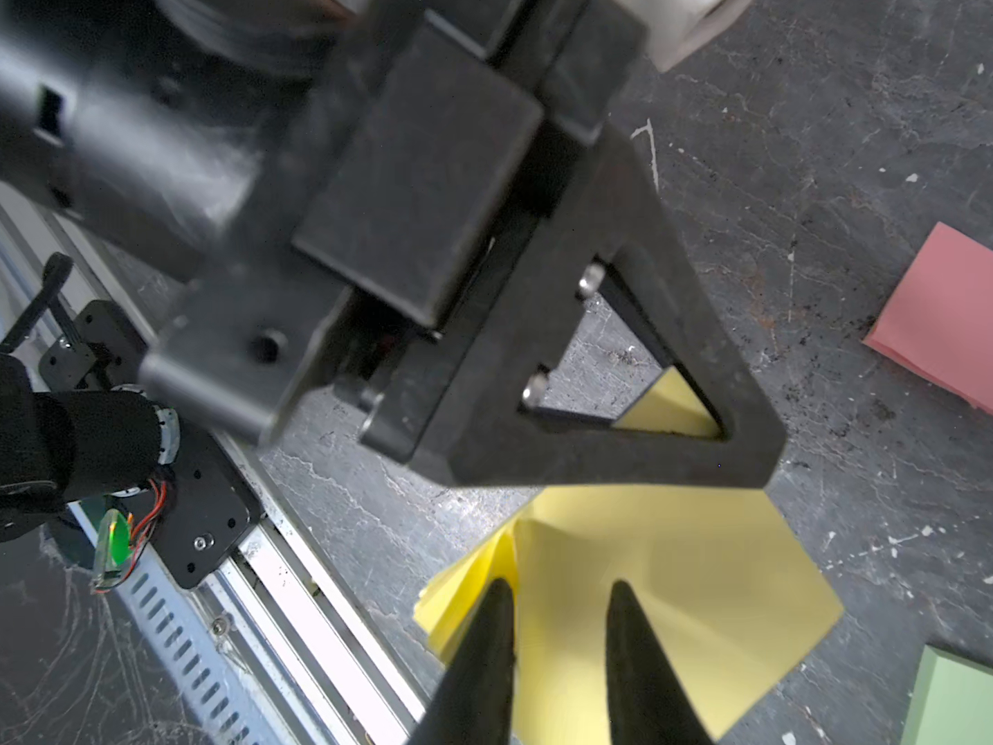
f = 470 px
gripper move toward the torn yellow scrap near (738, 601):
4 centimetres to the right; 2 centimetres down; 1 centimetre forward.
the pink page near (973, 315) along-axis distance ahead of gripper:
17 centimetres.
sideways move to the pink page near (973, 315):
22 centimetres to the right.
